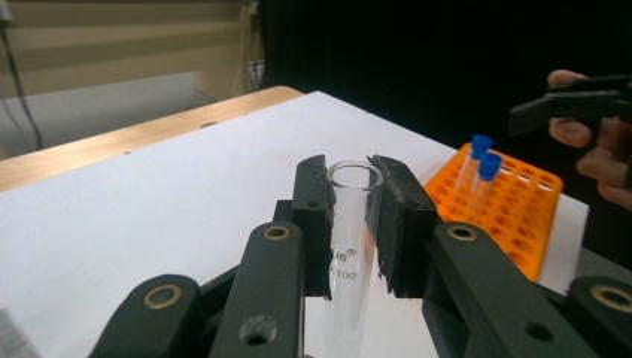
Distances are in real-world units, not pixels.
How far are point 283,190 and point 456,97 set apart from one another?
2.869ft

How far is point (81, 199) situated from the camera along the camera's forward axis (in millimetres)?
343

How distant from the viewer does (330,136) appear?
1.728 ft

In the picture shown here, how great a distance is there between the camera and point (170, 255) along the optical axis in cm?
29.8

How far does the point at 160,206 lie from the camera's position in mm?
348

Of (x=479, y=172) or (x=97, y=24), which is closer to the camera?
(x=479, y=172)

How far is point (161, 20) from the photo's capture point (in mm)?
1457

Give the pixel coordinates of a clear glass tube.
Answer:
[351, 246]

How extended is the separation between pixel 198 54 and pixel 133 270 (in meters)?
1.631

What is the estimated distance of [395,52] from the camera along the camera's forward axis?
1177 millimetres

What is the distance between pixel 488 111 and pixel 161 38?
1.419m

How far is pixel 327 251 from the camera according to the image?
84mm

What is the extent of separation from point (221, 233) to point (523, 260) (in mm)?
285

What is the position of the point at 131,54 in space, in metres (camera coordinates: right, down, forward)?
(-0.823, -0.557, 1.437)

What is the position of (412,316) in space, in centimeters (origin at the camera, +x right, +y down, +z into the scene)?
(8.3, 11.9, 27.8)

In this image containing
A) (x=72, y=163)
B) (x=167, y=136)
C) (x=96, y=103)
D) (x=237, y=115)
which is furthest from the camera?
(x=96, y=103)

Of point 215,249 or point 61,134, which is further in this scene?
point 61,134

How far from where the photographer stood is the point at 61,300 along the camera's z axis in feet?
0.819
